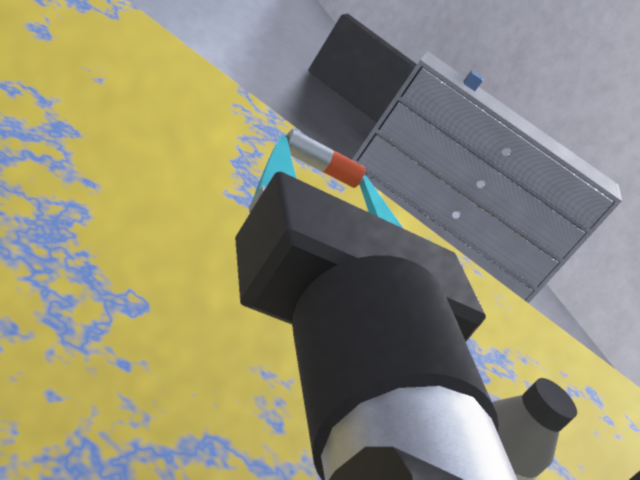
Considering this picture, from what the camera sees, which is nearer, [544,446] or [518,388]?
[544,446]

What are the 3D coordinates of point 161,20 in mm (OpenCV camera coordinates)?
(-676, -936, 3367)

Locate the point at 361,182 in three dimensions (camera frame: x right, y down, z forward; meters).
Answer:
(0.025, -0.034, 0.468)

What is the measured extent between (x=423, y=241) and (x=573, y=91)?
3312mm

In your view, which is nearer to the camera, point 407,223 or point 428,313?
point 428,313

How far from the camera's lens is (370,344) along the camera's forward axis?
10.91 inches

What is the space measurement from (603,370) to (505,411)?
1.256 feet

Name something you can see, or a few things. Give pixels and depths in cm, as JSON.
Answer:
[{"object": "battery", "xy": [325, 159], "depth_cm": 45.7}]

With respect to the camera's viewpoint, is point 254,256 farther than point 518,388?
No

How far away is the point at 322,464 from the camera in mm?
276

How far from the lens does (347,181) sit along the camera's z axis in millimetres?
466

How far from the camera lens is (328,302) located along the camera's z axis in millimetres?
306

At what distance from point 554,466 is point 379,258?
15.07 inches

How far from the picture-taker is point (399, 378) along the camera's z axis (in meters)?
0.262

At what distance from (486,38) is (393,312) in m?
3.822

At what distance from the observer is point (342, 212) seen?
0.359 meters

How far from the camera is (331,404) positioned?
26.9cm

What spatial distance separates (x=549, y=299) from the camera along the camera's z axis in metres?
3.304
